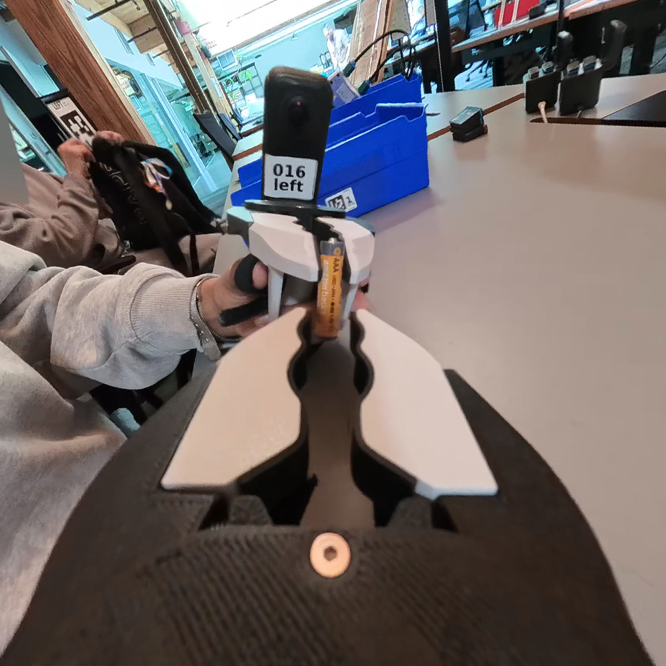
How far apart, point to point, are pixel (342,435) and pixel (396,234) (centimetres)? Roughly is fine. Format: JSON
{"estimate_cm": 28}
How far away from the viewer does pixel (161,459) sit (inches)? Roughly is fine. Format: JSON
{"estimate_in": 3}
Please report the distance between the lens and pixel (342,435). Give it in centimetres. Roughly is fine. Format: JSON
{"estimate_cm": 21}
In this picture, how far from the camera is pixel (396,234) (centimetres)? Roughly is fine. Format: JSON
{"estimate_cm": 40}
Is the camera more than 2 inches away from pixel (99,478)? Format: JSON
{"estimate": true}
